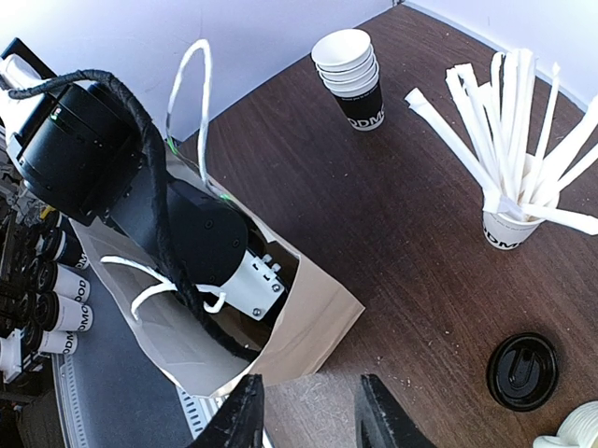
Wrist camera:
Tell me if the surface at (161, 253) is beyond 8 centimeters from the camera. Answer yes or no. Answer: yes
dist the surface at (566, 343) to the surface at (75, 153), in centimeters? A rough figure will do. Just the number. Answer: 51
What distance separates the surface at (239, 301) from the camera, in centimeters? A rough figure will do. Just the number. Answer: 25
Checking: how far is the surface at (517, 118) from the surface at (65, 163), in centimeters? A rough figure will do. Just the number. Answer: 37
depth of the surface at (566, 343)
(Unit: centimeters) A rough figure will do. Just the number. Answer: 27
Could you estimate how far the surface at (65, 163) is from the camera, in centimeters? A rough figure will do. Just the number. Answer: 15
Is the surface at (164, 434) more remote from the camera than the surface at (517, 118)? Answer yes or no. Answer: yes
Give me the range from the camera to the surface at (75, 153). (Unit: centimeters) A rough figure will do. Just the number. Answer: 15
